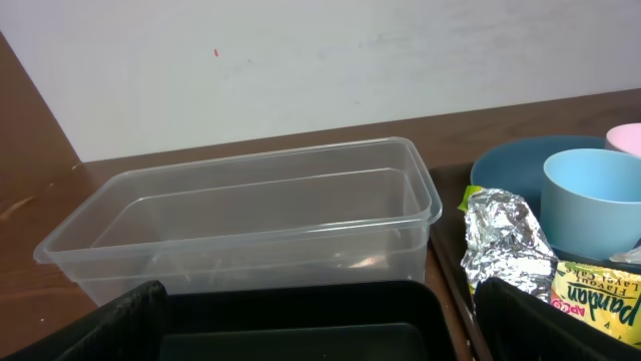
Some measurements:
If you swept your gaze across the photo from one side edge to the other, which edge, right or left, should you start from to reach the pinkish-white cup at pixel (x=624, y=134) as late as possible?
left
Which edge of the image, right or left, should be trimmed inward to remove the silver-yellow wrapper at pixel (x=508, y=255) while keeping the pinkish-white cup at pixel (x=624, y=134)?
left
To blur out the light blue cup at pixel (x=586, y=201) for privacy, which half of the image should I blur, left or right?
right
